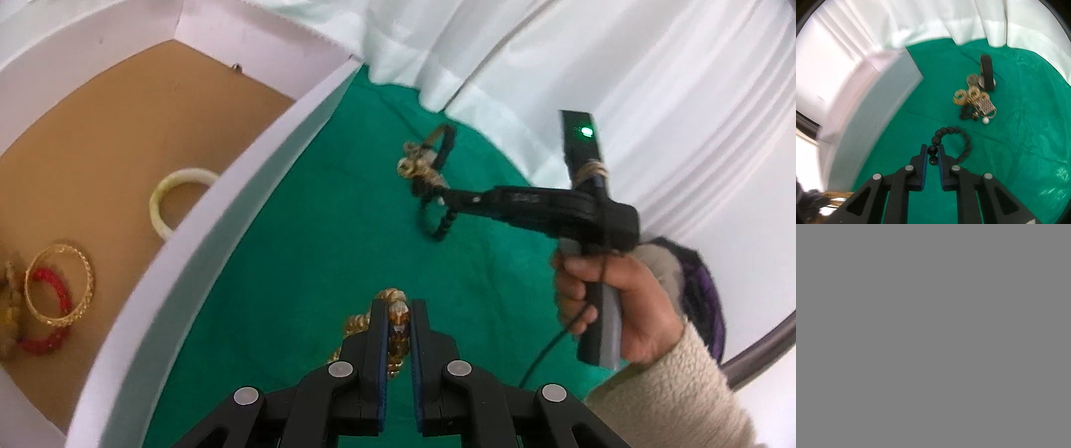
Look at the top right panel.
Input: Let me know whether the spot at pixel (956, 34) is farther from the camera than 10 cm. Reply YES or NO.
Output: YES
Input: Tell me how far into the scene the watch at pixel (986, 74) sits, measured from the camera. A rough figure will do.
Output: 15 cm
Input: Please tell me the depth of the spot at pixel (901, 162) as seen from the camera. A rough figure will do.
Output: 17 cm
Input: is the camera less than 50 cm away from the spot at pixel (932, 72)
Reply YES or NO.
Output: YES
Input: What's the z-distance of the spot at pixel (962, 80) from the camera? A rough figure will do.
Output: 20 cm
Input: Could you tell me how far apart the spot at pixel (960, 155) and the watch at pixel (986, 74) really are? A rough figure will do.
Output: 13 cm
